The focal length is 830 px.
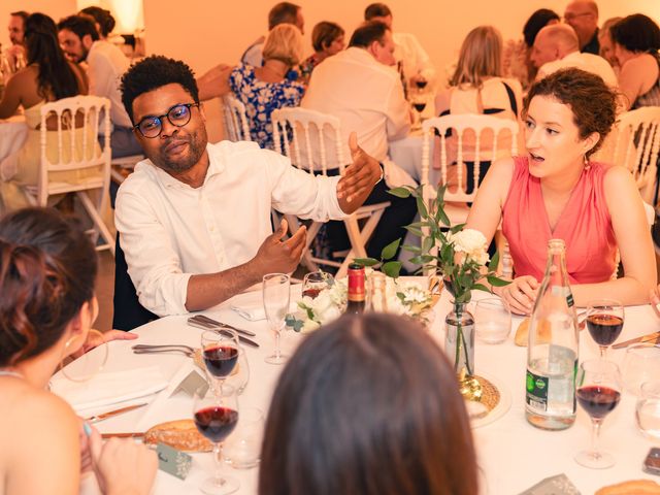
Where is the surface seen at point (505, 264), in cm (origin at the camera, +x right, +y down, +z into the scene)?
(63, 6, 296)

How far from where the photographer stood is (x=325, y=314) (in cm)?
158

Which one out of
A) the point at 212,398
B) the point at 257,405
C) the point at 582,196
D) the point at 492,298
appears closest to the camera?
the point at 212,398

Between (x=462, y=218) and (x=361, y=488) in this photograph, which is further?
(x=462, y=218)

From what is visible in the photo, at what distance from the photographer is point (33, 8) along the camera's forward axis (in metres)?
9.24

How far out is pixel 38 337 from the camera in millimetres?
1201

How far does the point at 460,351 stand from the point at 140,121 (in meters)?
1.31

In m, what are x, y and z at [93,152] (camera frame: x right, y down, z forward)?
(-1.48, -0.60, 5.16)

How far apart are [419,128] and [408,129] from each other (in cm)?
46

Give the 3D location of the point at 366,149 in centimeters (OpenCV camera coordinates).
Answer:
(20, -55, 458)

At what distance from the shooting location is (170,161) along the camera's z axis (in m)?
2.38

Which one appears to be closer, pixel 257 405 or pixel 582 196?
pixel 257 405

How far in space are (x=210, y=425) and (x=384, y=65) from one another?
12.1 feet

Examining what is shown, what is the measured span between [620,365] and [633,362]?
0.08 metres

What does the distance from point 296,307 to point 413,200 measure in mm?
2688

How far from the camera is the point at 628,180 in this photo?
238cm

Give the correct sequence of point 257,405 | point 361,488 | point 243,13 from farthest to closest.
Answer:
point 243,13 → point 257,405 → point 361,488

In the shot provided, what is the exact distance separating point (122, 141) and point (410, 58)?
9.24 ft

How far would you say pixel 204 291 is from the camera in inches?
80.6

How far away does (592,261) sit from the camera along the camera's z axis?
96.1 inches

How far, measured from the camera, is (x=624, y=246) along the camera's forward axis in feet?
7.61

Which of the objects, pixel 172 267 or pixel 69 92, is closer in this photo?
pixel 172 267

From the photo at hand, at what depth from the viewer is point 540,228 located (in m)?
2.48
